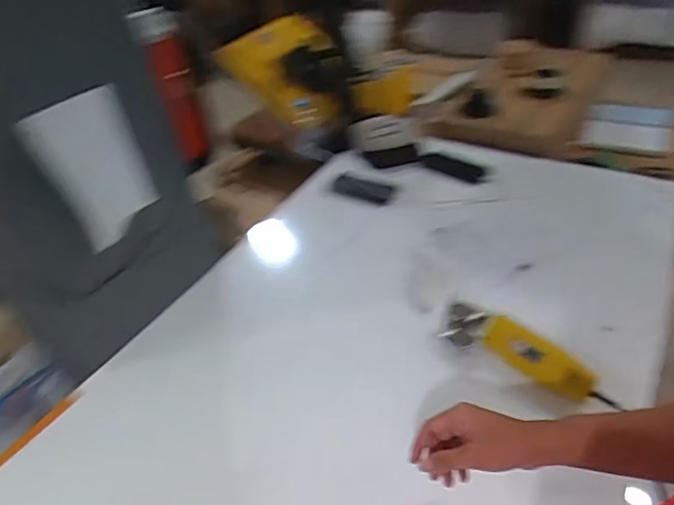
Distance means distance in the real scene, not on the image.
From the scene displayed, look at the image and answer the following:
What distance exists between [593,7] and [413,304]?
7.155 ft

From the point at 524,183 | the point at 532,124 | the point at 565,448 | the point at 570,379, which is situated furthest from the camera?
the point at 532,124

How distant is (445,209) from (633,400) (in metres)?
0.520

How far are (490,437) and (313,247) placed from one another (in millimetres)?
577

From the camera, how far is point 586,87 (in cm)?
135.5

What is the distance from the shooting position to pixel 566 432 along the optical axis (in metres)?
0.510

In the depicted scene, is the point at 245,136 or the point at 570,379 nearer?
the point at 570,379

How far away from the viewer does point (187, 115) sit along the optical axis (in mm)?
1562

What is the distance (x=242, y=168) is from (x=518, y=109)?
33.59 inches

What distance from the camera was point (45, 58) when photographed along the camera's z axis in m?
0.952

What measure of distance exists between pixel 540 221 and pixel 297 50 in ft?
2.922

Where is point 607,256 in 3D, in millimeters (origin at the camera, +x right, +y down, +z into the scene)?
(502, 8, 908)

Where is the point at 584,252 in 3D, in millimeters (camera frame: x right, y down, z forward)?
(458, 1, 909)

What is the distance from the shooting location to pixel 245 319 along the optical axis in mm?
915

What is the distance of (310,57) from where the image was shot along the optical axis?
145.4 cm

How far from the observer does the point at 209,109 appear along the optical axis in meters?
1.625

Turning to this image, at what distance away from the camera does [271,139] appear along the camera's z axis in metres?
1.541

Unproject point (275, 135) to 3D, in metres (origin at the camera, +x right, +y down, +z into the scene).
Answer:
(-0.184, -0.350, 1.494)

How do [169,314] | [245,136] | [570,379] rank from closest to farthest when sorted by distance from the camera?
[570,379]
[169,314]
[245,136]

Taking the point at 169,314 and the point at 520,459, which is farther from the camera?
the point at 169,314

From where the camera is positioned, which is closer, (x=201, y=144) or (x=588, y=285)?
(x=588, y=285)

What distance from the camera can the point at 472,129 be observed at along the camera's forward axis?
1246mm

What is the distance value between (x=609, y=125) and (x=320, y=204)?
2.742ft
